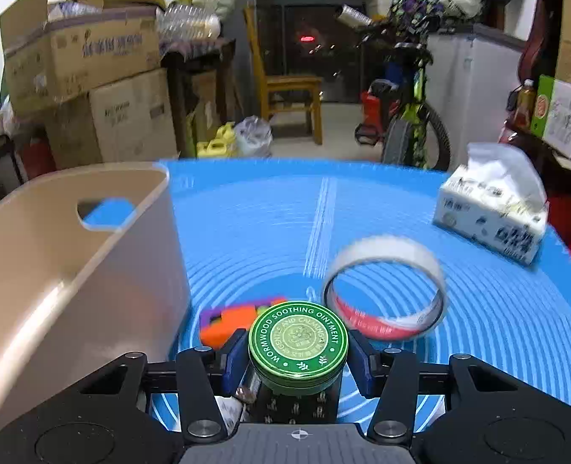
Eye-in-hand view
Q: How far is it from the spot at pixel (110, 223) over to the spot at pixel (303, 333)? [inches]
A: about 14.8 inches
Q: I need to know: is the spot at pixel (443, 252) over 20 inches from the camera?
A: no
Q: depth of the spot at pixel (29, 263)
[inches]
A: about 9.7 inches
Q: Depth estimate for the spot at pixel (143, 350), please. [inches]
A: about 6.7 inches
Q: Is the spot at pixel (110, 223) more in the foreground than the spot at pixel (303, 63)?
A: yes
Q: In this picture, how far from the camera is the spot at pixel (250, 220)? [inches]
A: about 14.7 inches
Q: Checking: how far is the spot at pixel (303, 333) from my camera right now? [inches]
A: about 4.7 inches
